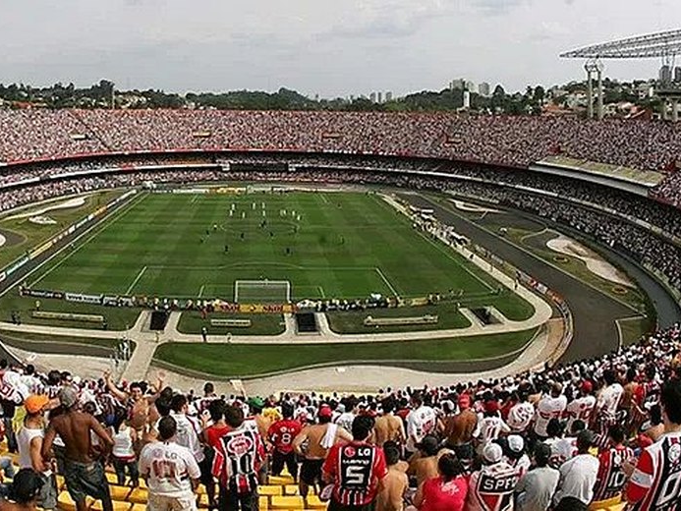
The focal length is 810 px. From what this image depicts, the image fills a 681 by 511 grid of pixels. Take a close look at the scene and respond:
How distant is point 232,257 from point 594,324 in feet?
77.0

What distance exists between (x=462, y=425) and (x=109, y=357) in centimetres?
2507

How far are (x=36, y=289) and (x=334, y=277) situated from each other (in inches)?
656

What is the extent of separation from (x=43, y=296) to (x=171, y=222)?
74.4 feet

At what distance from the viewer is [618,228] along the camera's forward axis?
5917 centimetres

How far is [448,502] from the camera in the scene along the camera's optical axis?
7.64 m

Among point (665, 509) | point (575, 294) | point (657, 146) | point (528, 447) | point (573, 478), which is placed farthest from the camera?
point (657, 146)

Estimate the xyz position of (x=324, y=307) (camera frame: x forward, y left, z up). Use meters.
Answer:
(41.81, 0.81, -2.65)

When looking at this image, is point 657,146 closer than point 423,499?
No

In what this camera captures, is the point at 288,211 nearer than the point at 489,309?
No

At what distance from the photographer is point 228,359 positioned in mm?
34791

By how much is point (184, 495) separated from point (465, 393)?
1226 centimetres

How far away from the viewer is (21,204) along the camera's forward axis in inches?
2922

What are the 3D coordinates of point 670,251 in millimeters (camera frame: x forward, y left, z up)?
(50614, -20459, 274)

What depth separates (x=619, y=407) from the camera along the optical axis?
15.8 m

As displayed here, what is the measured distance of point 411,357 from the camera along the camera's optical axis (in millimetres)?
35507

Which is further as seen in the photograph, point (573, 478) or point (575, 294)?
point (575, 294)

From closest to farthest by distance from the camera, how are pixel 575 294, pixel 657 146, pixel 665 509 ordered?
1. pixel 665 509
2. pixel 575 294
3. pixel 657 146

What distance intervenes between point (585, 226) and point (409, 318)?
90.4 ft

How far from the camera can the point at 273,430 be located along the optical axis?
1278 centimetres

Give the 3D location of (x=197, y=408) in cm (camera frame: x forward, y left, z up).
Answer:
(1614, 285, -304)

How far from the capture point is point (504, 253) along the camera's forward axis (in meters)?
55.2

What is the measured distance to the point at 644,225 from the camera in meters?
56.7
